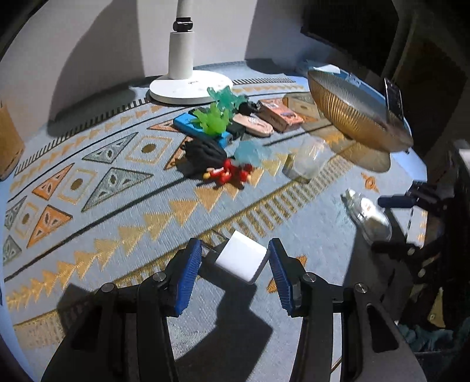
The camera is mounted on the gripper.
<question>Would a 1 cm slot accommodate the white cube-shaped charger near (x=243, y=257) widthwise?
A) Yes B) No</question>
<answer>B</answer>
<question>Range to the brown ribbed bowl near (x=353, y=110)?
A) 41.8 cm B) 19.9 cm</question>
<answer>B</answer>
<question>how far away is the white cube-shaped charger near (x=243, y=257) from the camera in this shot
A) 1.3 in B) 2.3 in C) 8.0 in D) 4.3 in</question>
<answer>D</answer>
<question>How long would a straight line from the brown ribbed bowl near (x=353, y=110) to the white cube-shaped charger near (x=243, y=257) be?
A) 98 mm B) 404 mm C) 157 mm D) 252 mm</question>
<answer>D</answer>
